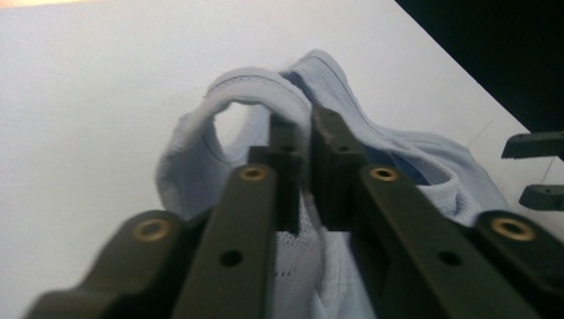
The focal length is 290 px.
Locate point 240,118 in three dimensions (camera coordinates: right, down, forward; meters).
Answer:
(-0.034, -0.033, 0.235)

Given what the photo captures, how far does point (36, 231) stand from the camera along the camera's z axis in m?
0.150

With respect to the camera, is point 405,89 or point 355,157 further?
point 405,89

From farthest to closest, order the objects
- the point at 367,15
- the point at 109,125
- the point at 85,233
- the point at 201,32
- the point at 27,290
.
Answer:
the point at 367,15 → the point at 201,32 → the point at 109,125 → the point at 85,233 → the point at 27,290

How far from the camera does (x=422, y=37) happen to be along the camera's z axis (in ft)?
1.454

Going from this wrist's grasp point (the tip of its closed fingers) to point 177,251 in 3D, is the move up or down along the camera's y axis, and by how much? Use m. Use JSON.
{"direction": "down", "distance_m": 0.024}

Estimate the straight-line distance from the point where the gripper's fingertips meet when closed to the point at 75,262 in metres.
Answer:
0.133

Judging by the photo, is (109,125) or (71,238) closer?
(71,238)

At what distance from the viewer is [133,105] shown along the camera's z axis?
0.207m

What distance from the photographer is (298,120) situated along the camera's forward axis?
11.0cm

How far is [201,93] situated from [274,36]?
12.3 cm

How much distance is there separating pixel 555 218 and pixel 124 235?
0.445 metres

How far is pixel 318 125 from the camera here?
0.103m

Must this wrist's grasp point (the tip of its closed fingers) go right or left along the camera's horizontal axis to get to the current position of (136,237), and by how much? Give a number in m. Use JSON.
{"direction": "left", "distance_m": 0.035}

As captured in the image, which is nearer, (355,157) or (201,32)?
(355,157)

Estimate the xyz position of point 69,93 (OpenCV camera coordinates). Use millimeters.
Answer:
(-144, -45, 194)

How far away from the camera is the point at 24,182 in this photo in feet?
0.521

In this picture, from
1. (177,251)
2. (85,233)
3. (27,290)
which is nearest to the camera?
(177,251)

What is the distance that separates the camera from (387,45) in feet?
1.287

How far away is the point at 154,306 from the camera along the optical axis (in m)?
0.052

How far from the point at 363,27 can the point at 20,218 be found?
1.335 feet

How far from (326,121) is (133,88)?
171mm

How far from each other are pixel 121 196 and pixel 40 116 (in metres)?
0.074

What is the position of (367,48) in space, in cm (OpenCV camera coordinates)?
(11.0, -14.3, 36.9)

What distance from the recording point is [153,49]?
0.239m

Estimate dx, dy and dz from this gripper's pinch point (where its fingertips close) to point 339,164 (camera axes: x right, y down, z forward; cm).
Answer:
(1.2, 0.6, -2.3)

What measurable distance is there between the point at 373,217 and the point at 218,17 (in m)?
0.283
